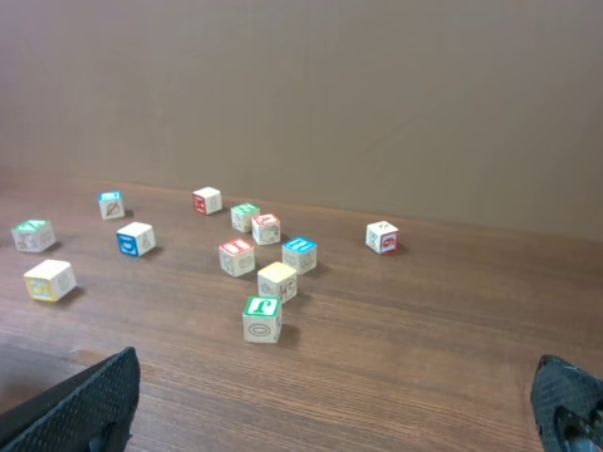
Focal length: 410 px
depth to the red-faced cube at (381,231): 51.8cm.
Euclidean distance to the small wooden cube at (52,276) from fingertips: 41.8cm.
the red-faced cube at (381,231) lateral displacement: 5.4cm to the right.
